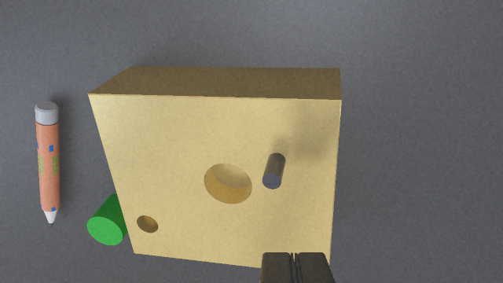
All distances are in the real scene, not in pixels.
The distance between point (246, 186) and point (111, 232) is 4 inches.
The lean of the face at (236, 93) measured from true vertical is 0°.
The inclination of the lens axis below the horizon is 58°.
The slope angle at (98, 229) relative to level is 0°.
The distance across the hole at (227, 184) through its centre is 1 inch.
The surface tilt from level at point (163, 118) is 0°.
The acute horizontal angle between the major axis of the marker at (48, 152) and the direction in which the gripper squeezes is 74°.
